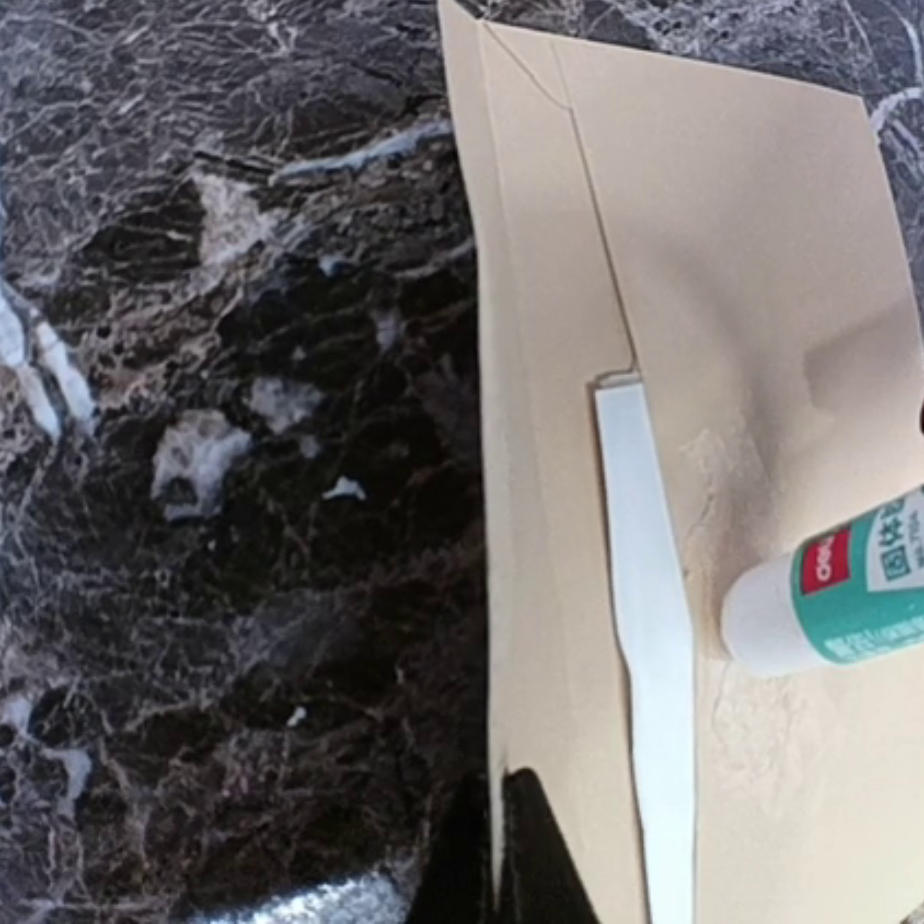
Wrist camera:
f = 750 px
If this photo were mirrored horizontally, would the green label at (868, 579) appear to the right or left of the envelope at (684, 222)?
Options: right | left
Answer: left
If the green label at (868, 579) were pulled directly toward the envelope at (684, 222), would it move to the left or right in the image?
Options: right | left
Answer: left
